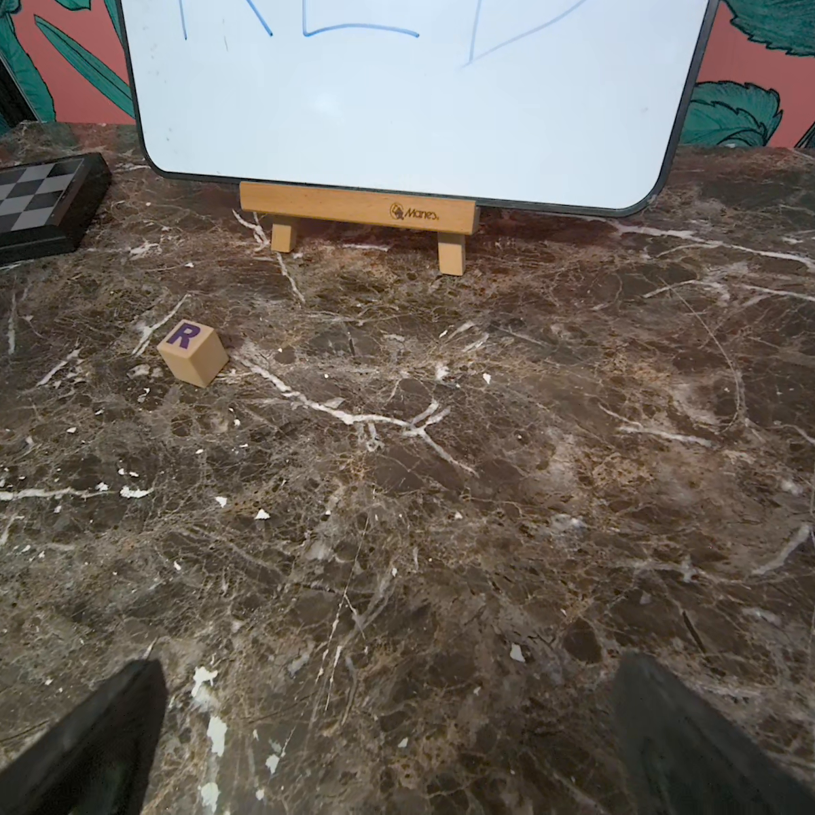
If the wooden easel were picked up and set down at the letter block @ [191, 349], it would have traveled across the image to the left.
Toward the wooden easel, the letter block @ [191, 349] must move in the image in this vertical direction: up.
